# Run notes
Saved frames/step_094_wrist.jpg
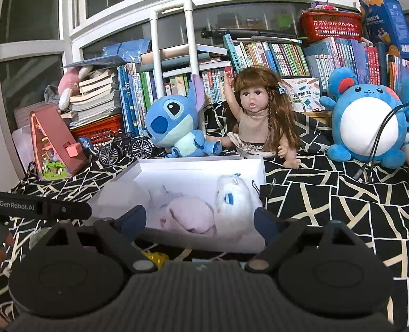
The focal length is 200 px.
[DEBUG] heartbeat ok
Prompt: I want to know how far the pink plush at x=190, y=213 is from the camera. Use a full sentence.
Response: From where the picture was taken, the pink plush at x=190, y=213 is about 25.5 cm away.

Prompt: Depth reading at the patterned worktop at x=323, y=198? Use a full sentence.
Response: The distance between the lens and the patterned worktop at x=323, y=198 is 28.7 cm.

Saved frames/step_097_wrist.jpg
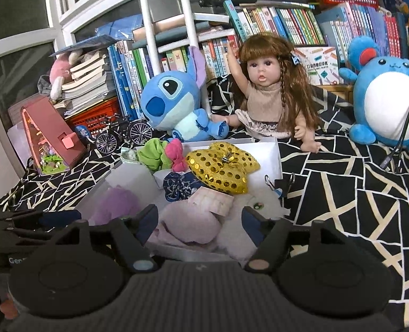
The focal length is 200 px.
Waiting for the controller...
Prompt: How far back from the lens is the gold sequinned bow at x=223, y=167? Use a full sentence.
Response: Measured from the camera, the gold sequinned bow at x=223, y=167 is 23.0 cm away.

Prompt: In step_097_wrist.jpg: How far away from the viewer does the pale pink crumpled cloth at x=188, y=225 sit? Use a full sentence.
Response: The distance between the camera and the pale pink crumpled cloth at x=188, y=225 comes out to 20.4 cm.

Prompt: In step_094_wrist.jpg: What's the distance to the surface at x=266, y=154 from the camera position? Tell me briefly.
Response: The depth at the surface at x=266, y=154 is 44.6 cm.

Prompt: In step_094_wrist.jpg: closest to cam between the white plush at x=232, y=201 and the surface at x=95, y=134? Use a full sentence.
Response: For the white plush at x=232, y=201 versus the surface at x=95, y=134, closer to the camera is the white plush at x=232, y=201.

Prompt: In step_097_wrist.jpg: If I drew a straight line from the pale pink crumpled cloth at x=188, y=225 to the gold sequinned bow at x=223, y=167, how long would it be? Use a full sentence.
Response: The pale pink crumpled cloth at x=188, y=225 and the gold sequinned bow at x=223, y=167 sit about 7.7 cm from each other.

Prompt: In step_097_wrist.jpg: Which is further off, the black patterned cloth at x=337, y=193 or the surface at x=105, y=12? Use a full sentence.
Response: Comparing the black patterned cloth at x=337, y=193 with the surface at x=105, y=12, the object at greater depth is the surface at x=105, y=12.

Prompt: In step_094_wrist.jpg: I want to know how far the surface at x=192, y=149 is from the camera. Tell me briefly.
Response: The depth at the surface at x=192, y=149 is 47.9 cm.

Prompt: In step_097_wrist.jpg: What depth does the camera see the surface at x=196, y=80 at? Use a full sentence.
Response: The estimated depth of the surface at x=196, y=80 from the camera is 40.2 cm.

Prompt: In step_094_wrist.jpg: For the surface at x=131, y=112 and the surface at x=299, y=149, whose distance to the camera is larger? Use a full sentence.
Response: Of the surface at x=131, y=112 and the surface at x=299, y=149, the one sitting further away is the surface at x=131, y=112.

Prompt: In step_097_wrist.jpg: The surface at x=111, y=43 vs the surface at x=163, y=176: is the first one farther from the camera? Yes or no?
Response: Yes.

